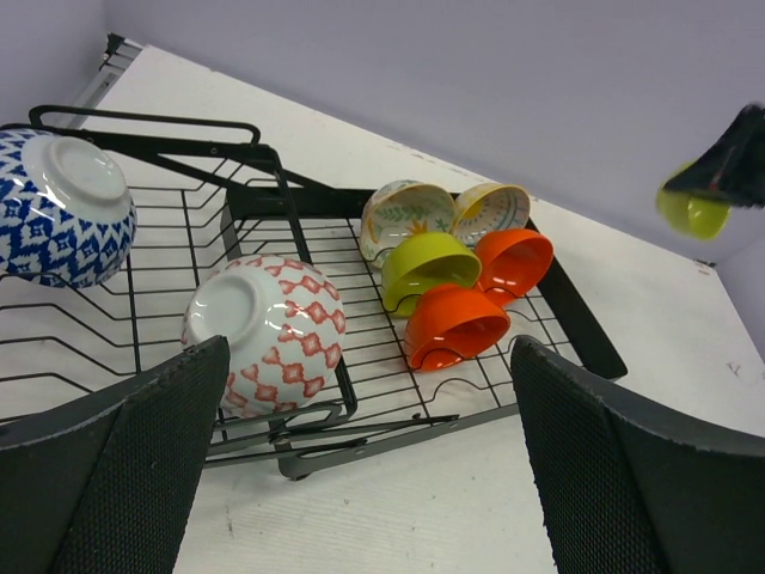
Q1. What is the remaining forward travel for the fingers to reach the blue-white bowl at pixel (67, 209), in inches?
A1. Close to 5.6 inches.

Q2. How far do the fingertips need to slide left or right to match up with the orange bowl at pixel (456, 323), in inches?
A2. For the orange bowl at pixel (456, 323): 2.7 inches right.

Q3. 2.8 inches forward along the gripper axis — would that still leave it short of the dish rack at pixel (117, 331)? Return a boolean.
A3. true

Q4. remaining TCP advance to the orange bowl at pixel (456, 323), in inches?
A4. 7.0 inches along the approach axis.

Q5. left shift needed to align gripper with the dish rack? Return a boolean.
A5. true

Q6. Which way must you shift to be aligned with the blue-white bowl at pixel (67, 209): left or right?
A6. Going by the photo, left.

